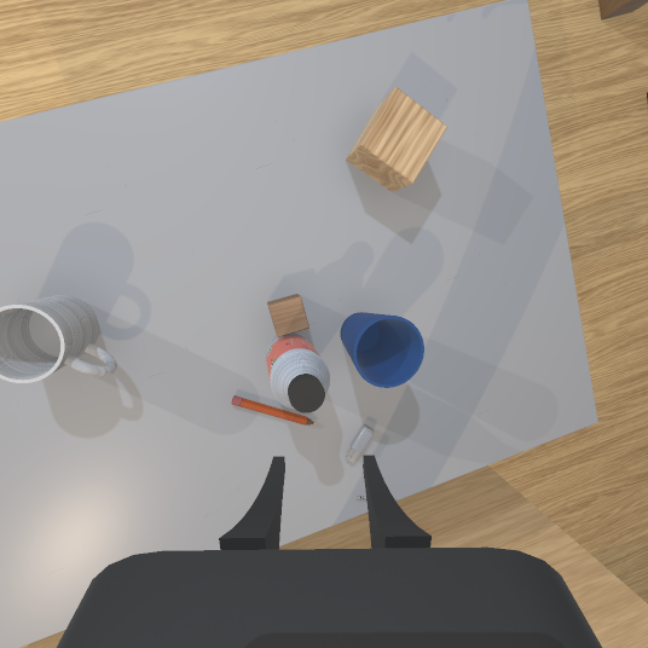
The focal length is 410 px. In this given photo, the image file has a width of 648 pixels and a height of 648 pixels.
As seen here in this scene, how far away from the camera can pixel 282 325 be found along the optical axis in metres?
0.427

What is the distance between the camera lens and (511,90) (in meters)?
0.467

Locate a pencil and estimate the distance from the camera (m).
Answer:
(271, 410), 0.465 m

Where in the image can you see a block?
[397,142]

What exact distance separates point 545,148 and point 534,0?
51.14 inches

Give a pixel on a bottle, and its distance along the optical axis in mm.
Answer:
(296, 372), 355 mm

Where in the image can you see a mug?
(36, 341)

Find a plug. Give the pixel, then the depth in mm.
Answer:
[359,443], 489 mm

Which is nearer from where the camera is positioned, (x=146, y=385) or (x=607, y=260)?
(x=146, y=385)

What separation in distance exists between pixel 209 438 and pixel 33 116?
367 mm

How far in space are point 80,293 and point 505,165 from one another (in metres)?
0.489

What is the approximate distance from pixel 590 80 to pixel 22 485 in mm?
1897

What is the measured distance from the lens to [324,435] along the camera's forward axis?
0.493 metres

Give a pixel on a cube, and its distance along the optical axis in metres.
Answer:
[288,314], 0.426 metres

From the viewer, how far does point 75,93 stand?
1.159 meters

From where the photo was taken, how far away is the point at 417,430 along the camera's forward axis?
1.689ft

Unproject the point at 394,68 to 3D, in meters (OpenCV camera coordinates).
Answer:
(0.076, -0.274, 0.439)

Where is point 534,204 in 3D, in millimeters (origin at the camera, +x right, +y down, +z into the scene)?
(252, -142, 495)

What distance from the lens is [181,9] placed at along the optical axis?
3.850ft

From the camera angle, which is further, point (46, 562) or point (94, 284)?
point (46, 562)

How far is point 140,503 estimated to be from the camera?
0.465 meters

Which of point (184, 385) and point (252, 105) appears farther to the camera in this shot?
point (184, 385)

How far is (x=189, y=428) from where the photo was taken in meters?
0.461
